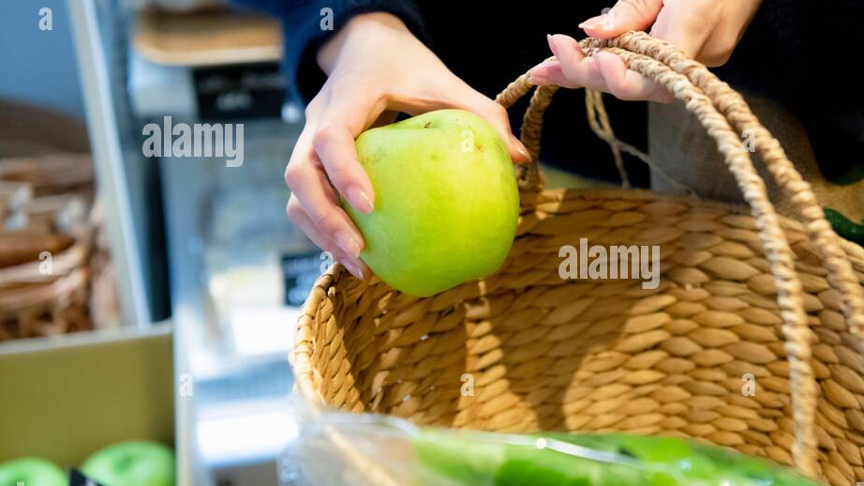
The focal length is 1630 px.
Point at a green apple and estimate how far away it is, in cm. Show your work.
Pixel: (437, 200)
Opposite edges: (426, 295), (443, 110)
Apparent size = √((443 - 426)² + (295 - 110)²) = 186 px
True size ≈ 9.3 cm
Depth = focal length · true size / apparent size = 1630 · 9.3 / 186 = 81.5 cm
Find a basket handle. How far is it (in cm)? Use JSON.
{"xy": [774, 240], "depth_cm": 67.5}
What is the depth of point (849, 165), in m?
0.92
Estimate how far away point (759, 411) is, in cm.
96.2
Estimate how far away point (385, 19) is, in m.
0.87
